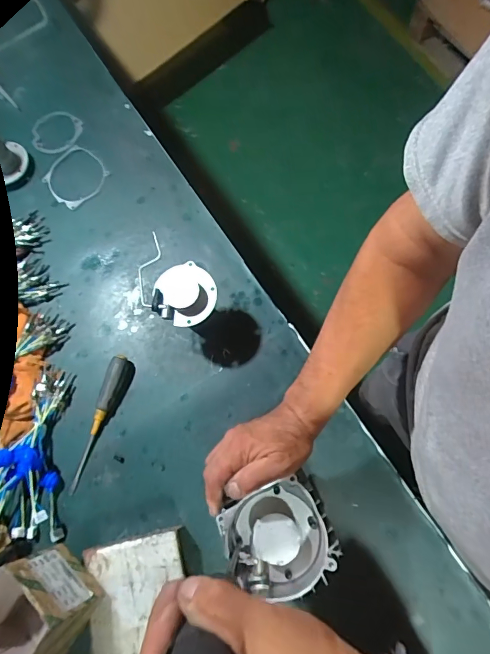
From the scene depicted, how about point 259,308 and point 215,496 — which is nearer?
point 215,496

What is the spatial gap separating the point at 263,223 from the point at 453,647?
4.317 ft

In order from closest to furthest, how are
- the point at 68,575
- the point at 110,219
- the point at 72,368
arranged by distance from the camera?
the point at 68,575, the point at 72,368, the point at 110,219

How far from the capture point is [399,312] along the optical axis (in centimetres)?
39.2

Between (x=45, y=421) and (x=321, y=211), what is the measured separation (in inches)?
46.27

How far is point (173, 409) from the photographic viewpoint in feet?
2.276

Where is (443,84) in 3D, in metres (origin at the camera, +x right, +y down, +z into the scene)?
(0.886, -1.083, 1.846)

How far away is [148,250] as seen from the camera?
776 millimetres

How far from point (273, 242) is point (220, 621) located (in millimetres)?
1427

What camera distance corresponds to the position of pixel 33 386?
687mm

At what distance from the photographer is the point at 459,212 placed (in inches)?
10.82

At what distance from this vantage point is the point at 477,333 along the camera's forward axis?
23.5 cm

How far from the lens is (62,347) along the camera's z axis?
73.5cm

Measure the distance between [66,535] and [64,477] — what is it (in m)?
0.087

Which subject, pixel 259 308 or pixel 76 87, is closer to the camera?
pixel 259 308

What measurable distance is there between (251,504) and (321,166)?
1496 millimetres

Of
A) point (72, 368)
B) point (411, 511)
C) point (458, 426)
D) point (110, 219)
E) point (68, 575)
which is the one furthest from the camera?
point (110, 219)

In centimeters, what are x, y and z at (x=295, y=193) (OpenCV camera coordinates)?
(19.5, -51.9, 160.9)

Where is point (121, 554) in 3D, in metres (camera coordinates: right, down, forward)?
(-0.175, 0.321, 0.583)

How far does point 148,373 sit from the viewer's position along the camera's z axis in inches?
28.19

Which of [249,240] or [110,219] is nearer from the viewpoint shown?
[110,219]

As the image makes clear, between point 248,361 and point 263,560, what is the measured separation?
0.316 meters

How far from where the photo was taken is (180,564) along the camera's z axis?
579mm
